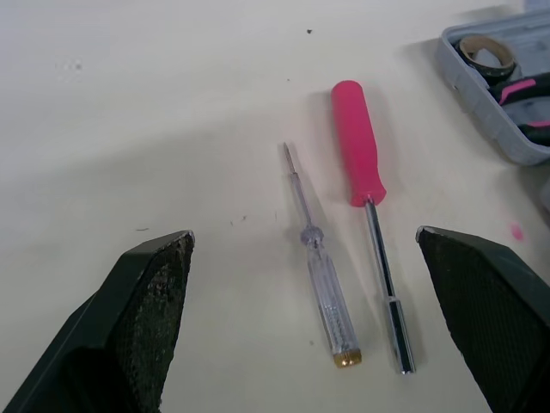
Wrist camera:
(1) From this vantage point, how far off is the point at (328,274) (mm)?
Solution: 172 millimeters.
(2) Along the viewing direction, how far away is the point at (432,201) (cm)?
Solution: The point at (432,201) sits about 19.2 centimeters away.
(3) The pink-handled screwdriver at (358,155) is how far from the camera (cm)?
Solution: Depth: 19.2 centimeters.
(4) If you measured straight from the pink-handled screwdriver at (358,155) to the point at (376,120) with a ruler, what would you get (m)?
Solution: ~0.039 meters
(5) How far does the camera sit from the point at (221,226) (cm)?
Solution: Depth: 18.2 centimeters.
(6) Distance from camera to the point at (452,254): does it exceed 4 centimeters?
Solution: yes
